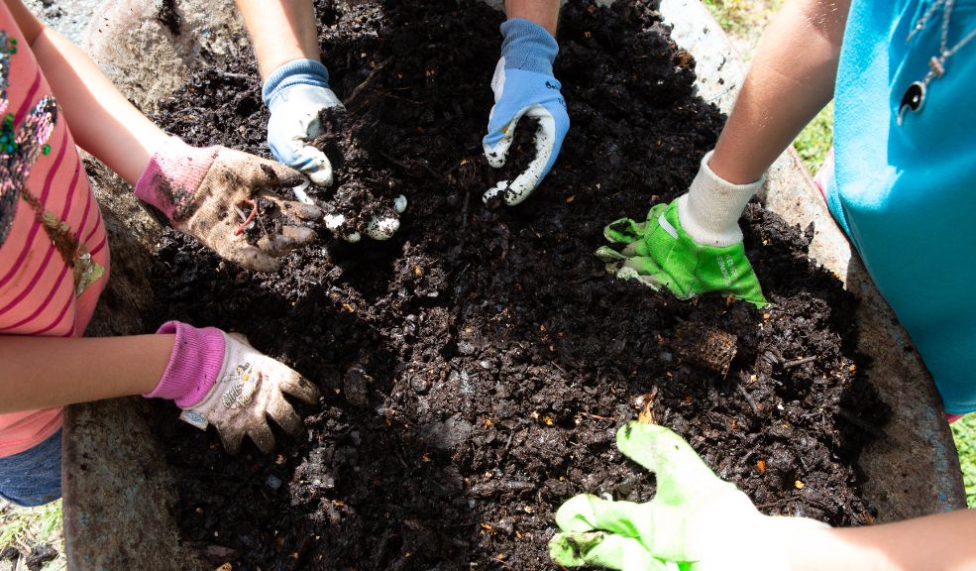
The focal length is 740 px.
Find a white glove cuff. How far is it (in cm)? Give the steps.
Location: (714, 207)
Edges: (703, 245), (713, 152)
Size in the image = sqrt((713 - 703)^2 + (245 - 152)^2) = 94 px
Real size ≈ 9.4 cm
Distance from the camera = focal length * real size / size in the image = 740 * 9.4 / 94 = 74.0 cm
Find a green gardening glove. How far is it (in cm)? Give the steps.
Location: (688, 242)
Edges: (598, 256), (741, 234)
Size in the image = sqrt((741 - 598)^2 + (256 - 234)^2) = 145 px
Real size ≈ 14.9 cm
Distance from the camera = focal length * real size / size in the image = 740 * 14.9 / 145 = 76.0 cm
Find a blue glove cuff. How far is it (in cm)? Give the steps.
Location: (294, 78)
Edges: (261, 90), (325, 67)
Size in the image = sqrt((325 - 261)^2 + (90 - 67)^2) = 68 px
Real size ≈ 7.4 cm
Distance from the camera = focal length * real size / size in the image = 740 * 7.4 / 68 = 80.5 cm
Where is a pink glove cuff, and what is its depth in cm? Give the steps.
Location: (190, 364)
Edges: (176, 404), (206, 327)
Size in the image = sqrt((206 - 176)^2 + (404 - 327)^2) = 83 px
Real size ≈ 7.5 cm
Distance from the camera = focal length * real size / size in the image = 740 * 7.5 / 83 = 66.9 cm
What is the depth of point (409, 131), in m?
0.826
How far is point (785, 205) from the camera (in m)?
0.815
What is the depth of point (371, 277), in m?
0.794
